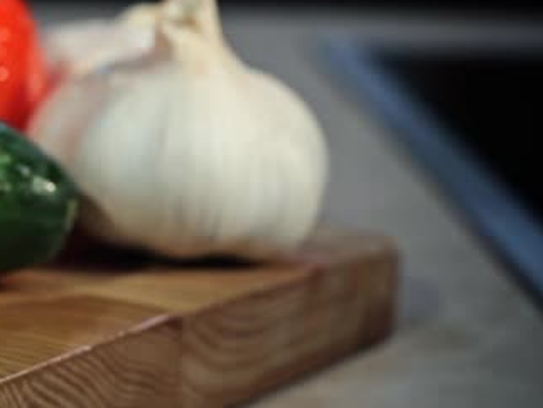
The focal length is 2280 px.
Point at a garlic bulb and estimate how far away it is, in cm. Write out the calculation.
Location: (188, 144)
Edges: (63, 83), (316, 208)
Span in the image = √((316 - 63)² + (208 - 83)²) = 282 px
Real span ≈ 5.6 cm
Distance = focal length × real span / span in the image = 2280 × 5.6 / 282 = 45.3 cm
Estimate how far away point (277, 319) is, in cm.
44.2
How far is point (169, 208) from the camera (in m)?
0.447
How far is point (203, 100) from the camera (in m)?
0.454
